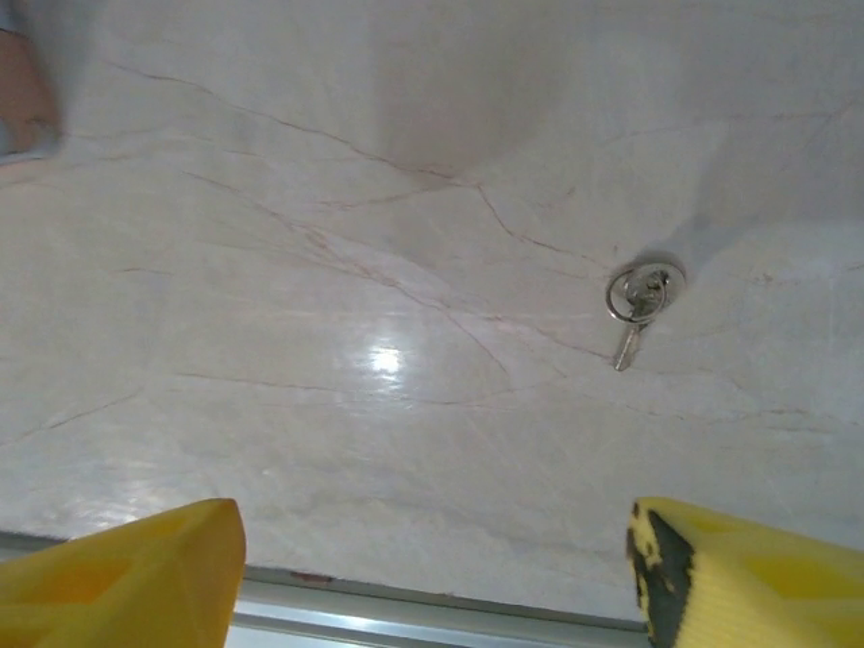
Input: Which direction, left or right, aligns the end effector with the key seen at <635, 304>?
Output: Looks like right.
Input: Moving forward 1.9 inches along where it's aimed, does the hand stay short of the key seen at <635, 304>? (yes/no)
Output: yes
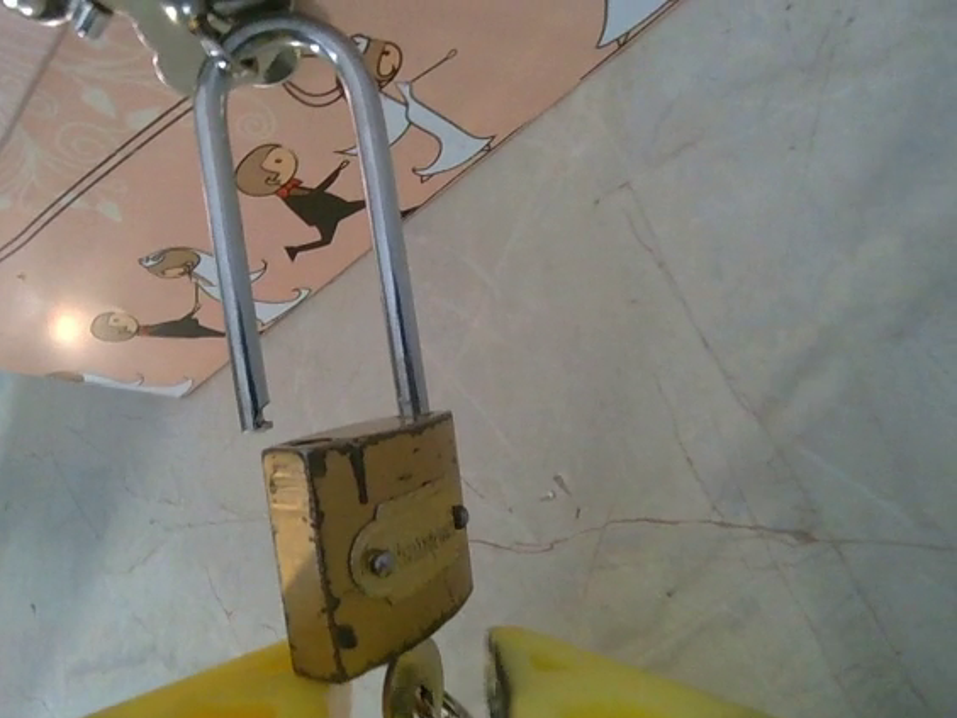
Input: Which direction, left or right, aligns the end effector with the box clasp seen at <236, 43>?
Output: Looks like left.
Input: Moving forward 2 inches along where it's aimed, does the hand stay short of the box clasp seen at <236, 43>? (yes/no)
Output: no
